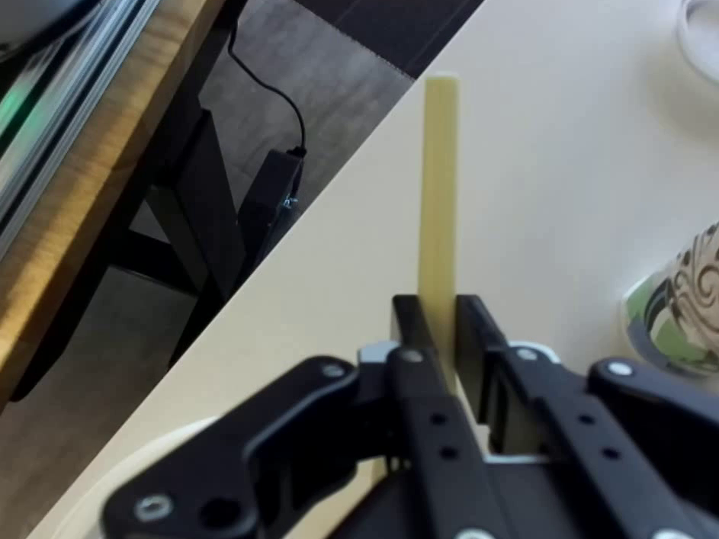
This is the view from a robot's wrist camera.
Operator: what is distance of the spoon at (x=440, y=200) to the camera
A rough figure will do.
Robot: Around 7 in.
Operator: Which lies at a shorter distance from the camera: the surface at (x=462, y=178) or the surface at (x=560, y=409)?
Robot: The surface at (x=560, y=409).
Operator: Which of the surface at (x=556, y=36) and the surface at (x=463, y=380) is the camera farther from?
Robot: The surface at (x=556, y=36).
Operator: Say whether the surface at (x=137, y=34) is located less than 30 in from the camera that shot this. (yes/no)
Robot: Yes.
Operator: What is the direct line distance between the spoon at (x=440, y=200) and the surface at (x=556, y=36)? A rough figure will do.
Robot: Around 11 in.
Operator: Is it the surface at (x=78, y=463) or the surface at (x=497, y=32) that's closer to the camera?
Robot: The surface at (x=497, y=32).
